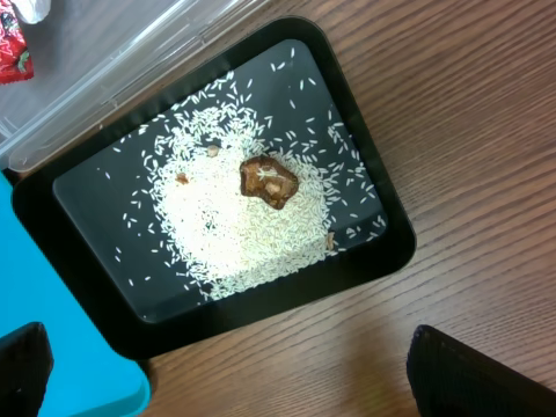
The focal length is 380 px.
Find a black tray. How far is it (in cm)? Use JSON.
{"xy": [144, 335], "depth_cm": 36.0}
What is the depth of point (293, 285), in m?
0.316
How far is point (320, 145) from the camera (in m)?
0.280
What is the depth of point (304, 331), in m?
0.344
